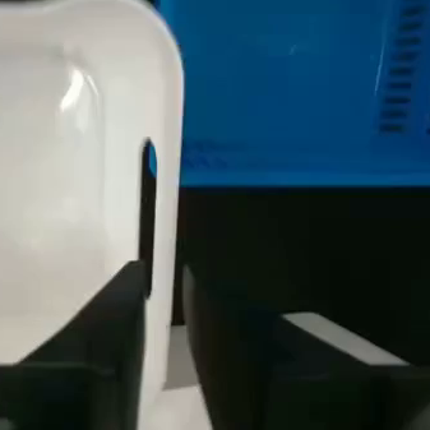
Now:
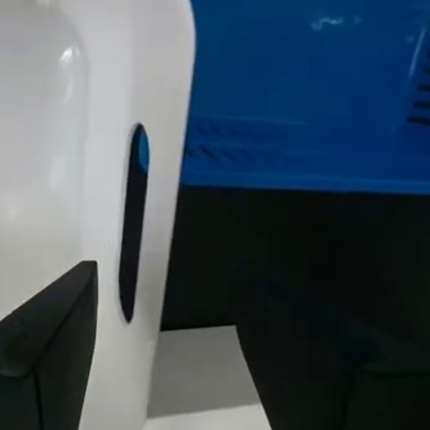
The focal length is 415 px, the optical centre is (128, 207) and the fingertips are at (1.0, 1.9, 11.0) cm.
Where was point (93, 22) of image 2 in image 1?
[106, 65]
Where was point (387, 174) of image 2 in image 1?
[354, 169]
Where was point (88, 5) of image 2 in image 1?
[101, 52]
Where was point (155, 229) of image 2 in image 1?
[163, 227]
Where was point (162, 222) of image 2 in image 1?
[168, 220]
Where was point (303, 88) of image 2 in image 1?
[285, 106]
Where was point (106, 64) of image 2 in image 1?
[117, 98]
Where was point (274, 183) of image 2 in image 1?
[260, 180]
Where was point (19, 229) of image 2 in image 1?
[54, 241]
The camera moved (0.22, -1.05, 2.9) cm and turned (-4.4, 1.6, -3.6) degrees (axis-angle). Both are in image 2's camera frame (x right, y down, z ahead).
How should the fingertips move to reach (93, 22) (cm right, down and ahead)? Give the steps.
Match in image 1: (106, 65)
Lens distortion: small
With the camera's turn undone = (106, 65) rotated by (4.4, -1.6, 3.6) degrees = (104, 27)
Shift in x = 104 - 93 = 11 px
Pixels from centre = 104 - 128 = -24 px
Depth = (focal length * move right - pixels from centre * move ahead) / shift = (415 * 0.22 - (-24) * 2.9) / 11 = (91.3 - (-69.6)) / 11 = 160.9 / 11 = 14.6 cm
Right of the camera = (x - centre x) * depth / focal length = (93 - 128) * 14.6 / 415 = -1.2 cm
Down from the camera = (y - centre y) * depth / focal length = (22 - 207) * 14.6 / 415 = -6.5 cm
From the fingertips = (right, down, depth) - fingertips = (-1.2, -6.5, 14.6) - (1.0, 1.9, 11.0) = (-2.2, -8.4, 3.6) cm
Between the fingers? no
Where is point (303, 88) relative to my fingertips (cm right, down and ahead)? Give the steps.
Match in image 1: (285, 106)
Lens distortion: small
With the camera's turn undone = (285, 106) rotated by (4.4, -1.6, 3.6) degrees = (282, 83)
Shift in x = 282 - 303 = -21 px
Pixels from centre = 282 - 128 = 154 px
Depth = (focal length * move right - pixels from centre * move ahead) / shift = (415 * 0.22 - 154 * 2.9) / (-21) = (91.3 - 446.6) / (-21) = -355.3 / (-21) = 16.9 cm
Right of the camera = (x - centre x) * depth / focal length = (303 - 128) * 16.9 / 415 = 7.1 cm
Down from the camera = (y - centre y) * depth / focal length = (88 - 207) * 16.9 / 415 = -4.8 cm
From the fingertips = (right, down, depth) - fingertips = (7.1, -4.8, 16.9) - (1.0, 1.9, 11.0) = (6.1, -6.7, 5.9) cm
Between the fingers? no
